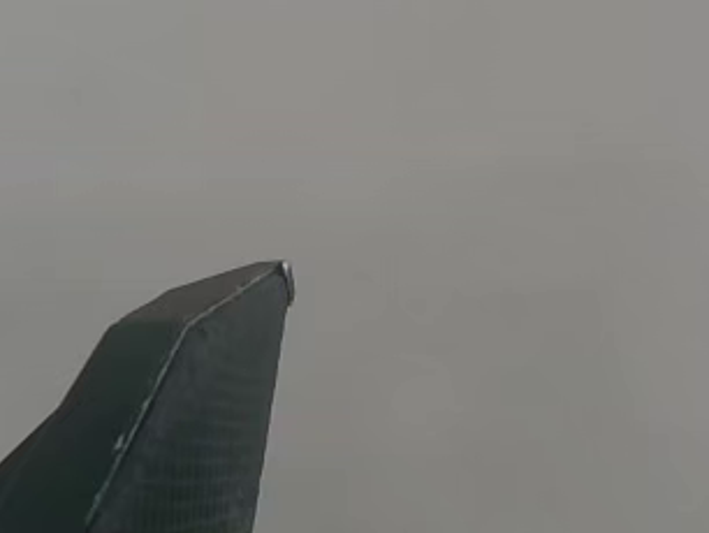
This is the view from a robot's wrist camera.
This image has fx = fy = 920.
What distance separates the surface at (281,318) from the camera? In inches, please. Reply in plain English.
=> The distance between the lens and the surface at (281,318) is 4.0 in.
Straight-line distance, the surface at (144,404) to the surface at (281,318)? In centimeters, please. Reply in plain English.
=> The surface at (144,404) and the surface at (281,318) sit about 3.5 cm from each other.
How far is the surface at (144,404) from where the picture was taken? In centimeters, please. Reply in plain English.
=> From where the picture was taken, the surface at (144,404) is about 6.9 cm away.
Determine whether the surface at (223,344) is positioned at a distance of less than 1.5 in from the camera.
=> No.
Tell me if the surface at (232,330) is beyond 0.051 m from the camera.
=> Yes.
